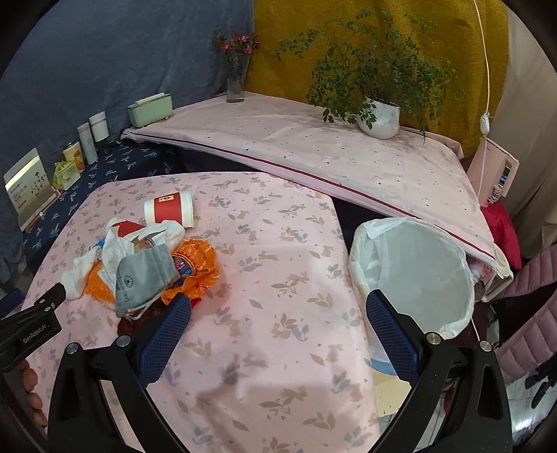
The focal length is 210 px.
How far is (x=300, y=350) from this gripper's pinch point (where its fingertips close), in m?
0.14

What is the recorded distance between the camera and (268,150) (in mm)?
483

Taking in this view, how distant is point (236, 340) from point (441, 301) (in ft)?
1.31

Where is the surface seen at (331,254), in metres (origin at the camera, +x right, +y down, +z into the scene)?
(0.080, 0.031, 0.324)

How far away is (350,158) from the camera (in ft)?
1.67

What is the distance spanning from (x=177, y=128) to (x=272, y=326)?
2.329 feet

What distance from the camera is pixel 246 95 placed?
107.1cm

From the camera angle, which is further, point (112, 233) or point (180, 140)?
point (180, 140)

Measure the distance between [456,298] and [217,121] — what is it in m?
0.87

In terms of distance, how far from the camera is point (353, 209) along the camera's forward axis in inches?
17.48

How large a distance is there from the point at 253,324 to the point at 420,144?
0.89m

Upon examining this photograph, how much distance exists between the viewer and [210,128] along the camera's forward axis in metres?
0.64

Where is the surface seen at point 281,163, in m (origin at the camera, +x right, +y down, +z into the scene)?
(0.004, -0.157, 0.464)

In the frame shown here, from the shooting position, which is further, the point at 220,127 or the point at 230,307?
the point at 220,127

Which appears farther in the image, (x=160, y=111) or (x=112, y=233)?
(x=160, y=111)

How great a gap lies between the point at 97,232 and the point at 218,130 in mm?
452

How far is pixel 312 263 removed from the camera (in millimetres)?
314

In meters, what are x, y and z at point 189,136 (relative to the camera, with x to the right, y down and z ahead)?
(-0.275, -0.299, 0.568)

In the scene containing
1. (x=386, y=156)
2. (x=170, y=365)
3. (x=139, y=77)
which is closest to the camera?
(x=170, y=365)

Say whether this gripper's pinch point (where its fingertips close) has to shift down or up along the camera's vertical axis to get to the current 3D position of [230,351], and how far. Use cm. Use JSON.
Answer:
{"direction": "down", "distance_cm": 9.9}

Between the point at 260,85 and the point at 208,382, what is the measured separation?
4.332 ft

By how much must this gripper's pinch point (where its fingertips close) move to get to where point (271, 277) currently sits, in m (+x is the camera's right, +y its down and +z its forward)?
(-0.013, 0.023, 0.166)

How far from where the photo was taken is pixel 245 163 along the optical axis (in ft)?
1.64

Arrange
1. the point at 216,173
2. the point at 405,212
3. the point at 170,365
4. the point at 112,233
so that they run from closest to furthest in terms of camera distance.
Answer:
1. the point at 170,365
2. the point at 112,233
3. the point at 405,212
4. the point at 216,173

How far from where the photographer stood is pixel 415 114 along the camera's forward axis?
1.560 feet

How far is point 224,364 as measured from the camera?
0.680ft

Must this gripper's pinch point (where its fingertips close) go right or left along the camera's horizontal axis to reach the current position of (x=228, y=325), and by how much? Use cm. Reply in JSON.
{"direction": "left", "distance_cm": 6.3}
